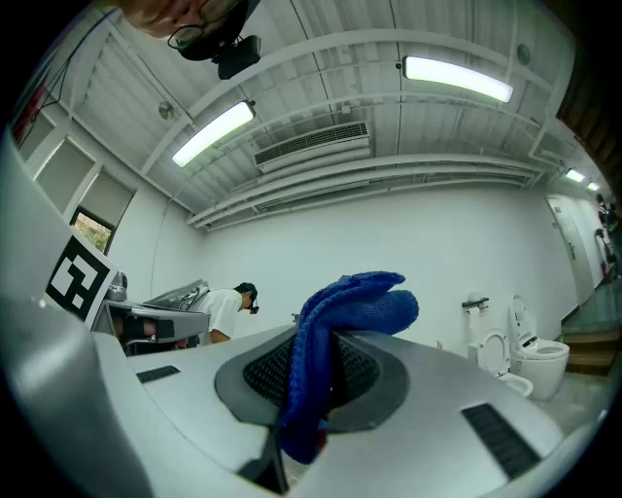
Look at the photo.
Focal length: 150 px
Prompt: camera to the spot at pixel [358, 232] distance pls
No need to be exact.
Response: approximately 1.8 meters

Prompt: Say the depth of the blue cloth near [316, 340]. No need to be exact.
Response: approximately 0.1 meters

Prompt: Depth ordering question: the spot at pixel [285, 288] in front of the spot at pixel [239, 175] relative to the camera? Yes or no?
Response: yes

